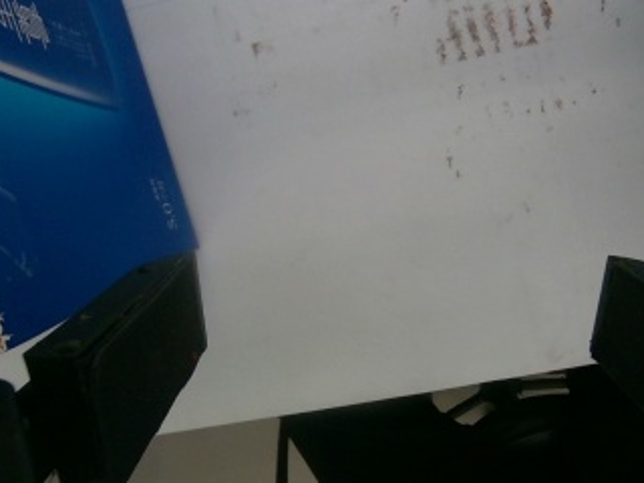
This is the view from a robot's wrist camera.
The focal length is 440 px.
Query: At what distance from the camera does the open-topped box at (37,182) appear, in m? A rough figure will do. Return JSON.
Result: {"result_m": 0.18}
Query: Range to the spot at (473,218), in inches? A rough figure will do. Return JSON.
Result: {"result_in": 11}
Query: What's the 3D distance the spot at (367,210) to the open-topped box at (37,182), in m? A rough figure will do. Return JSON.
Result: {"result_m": 0.18}
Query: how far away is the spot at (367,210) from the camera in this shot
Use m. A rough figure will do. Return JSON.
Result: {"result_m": 0.29}
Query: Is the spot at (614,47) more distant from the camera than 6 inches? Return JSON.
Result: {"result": true}
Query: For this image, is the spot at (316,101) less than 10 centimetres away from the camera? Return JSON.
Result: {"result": false}
